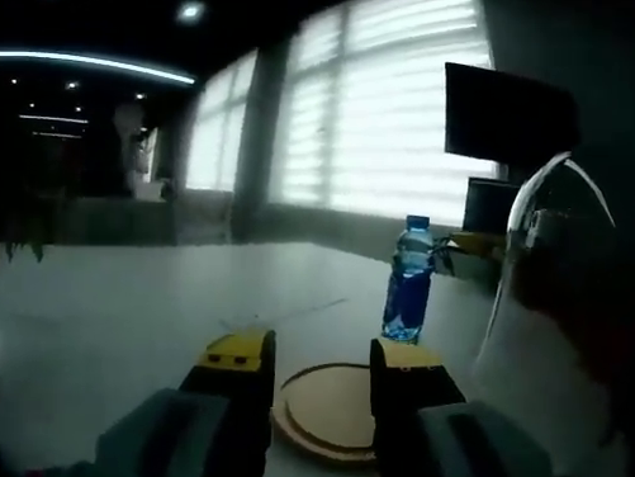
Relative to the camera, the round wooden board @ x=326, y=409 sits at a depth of 237 millimeters.
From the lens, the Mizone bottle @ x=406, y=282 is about 409 millimeters away.
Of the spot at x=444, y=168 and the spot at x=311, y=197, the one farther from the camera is the spot at x=311, y=197.
